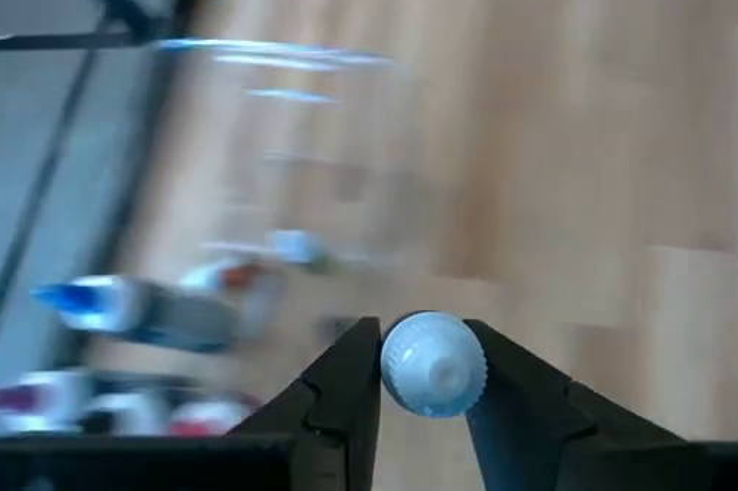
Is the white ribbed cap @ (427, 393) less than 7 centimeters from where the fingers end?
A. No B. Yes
B
